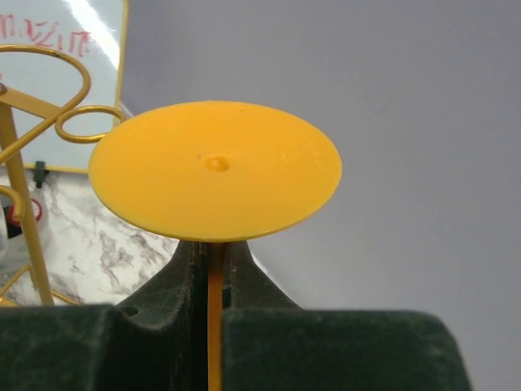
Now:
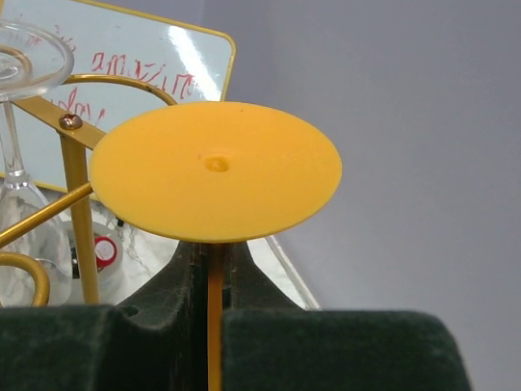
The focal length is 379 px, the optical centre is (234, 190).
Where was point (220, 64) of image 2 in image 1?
[114, 18]
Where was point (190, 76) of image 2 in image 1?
[85, 33]
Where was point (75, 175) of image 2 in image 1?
[5, 135]
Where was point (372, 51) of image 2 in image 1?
[249, 2]
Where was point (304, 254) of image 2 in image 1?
hidden
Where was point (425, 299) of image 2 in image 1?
hidden
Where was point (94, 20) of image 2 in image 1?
out of view
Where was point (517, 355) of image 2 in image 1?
[372, 234]
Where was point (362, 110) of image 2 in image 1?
[247, 56]
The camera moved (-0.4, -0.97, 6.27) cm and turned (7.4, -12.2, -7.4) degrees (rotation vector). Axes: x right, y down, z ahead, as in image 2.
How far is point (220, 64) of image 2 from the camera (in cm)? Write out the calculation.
Match in image 1: (114, 18)
Lens distortion: small
Without the rotation = (114, 18) rotated by (-7.4, 12.2, 7.4) degrees = (220, 71)
Shift in y = 71 - 64 = 7 px, too small to triangulate
Depth ~ 54.7 cm
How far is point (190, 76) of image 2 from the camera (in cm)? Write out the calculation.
Match in image 1: (85, 33)
Lens distortion: small
Without the rotation = (85, 33) rotated by (-7.4, 12.2, 7.4) degrees = (192, 83)
Shift in y = 83 - 76 = 7 px, too small to triangulate
Depth ~ 54.7 cm
